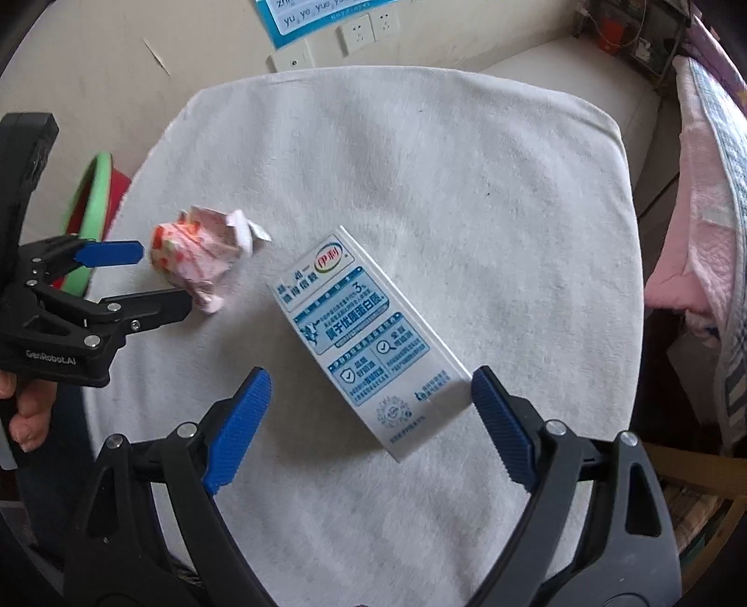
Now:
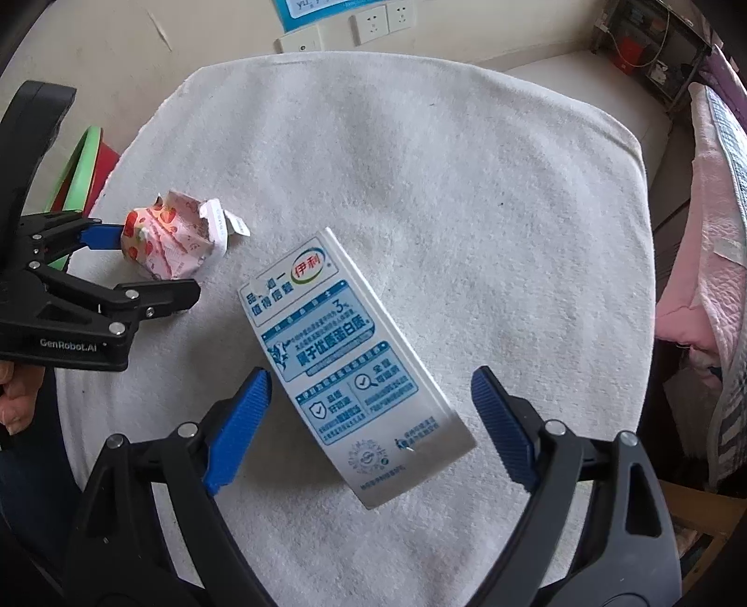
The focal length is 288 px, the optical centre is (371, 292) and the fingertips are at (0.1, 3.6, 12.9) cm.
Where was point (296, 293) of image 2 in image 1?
[320, 281]
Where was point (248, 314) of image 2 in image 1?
[280, 302]
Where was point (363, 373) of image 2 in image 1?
[383, 340]
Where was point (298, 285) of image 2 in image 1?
[321, 274]
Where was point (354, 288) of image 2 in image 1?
[369, 272]
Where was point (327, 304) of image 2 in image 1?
[347, 287]
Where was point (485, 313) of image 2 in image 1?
[481, 288]
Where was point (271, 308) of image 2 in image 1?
[300, 295]
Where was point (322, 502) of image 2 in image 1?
[352, 471]
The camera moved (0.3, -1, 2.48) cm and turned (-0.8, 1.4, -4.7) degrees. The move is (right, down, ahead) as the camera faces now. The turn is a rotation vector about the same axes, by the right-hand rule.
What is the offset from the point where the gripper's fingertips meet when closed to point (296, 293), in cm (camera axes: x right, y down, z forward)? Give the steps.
Same point in image 1: (320, 281)
Lens distortion: small
Without the rotation = (320, 281) rotated by (0.8, -1.4, 4.7) degrees = (314, 272)
Shift in y = 272 - 293 = -21 px
Pixels from centre = 272 - 292 = -20 px
Depth = (focal length * move down - pixels from centre * move ahead) / shift = (288 * (-1) - (-20) * 2.48) / (-21) = (-288 - (-49.6)) / (-21) = -238.4 / (-21) = 11.4 cm
Right of the camera = (x - centre x) * depth / focal length = (296 - 371) * 11.4 / 288 = -3.0 cm
Down from the camera = (y - centre y) * depth / focal length = (293 - 292) * 11.4 / 288 = 0.0 cm
From the fingertips = (right, down, depth) - fingertips = (-3.0, 0.0, 11.4) - (0.1, 3.6, 12.9) = (-3.1, -3.6, -1.5) cm
Would closing now pinch that exact spot? no
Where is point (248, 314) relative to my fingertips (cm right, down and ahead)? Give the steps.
Same point in image 1: (280, 302)
Lens distortion: too large to triangulate
Depth by eye: about 11.4 cm
Right of the camera: about -5.2 cm
Down from the camera: about 0.9 cm
From the fingertips = (right, down, depth) - fingertips = (-5.2, 0.9, 11.4) - (0.1, 3.6, 12.9) = (-5.3, -2.7, -1.5) cm
Would closing now pinch that exact spot? no
